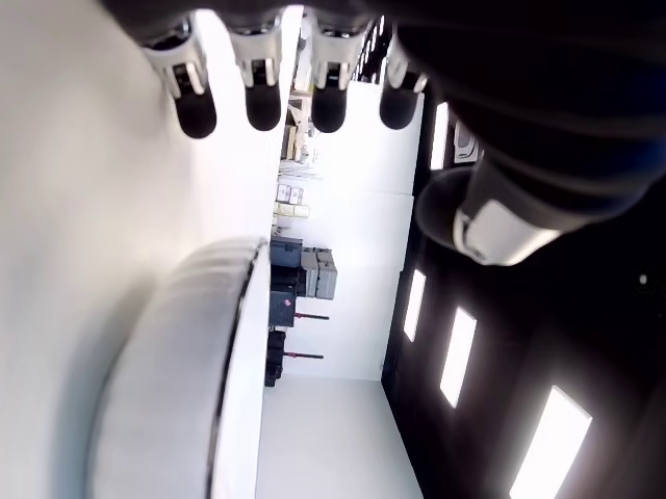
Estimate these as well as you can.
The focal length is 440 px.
> Tell me the distance from the viewpoint to point 81,73.
about 66mm
> Range to point 539,392?
about 2622mm
> How much larger is the depth of point 623,450 than that of point 190,327?
about 1688mm
> Distance from camera: which is greater, point 29,139 or point 88,329?
point 88,329
> Depth reading at point 221,297?
about 85mm
> In the actual world, point 539,392 is how far from point 81,73?
about 3131mm
> What is the Euclidean distance between point 88,329 and point 221,297?
about 32mm
